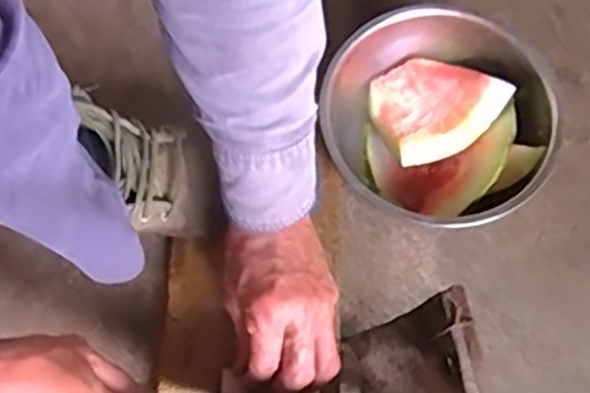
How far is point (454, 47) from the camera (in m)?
0.56
